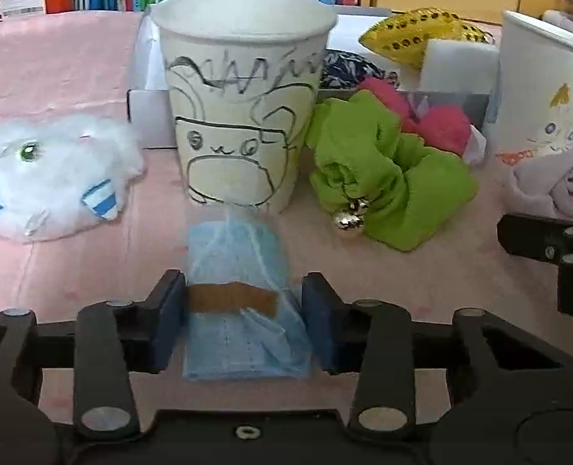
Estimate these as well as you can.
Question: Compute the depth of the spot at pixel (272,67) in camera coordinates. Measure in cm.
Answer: 15.9 cm

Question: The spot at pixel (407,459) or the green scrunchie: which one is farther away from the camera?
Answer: the green scrunchie

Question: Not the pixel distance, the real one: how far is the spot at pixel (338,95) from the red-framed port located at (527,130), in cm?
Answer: red-framed port not visible

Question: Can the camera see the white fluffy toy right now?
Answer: yep

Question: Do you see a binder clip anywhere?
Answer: nope

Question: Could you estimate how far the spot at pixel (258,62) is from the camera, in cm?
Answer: 15.7 cm

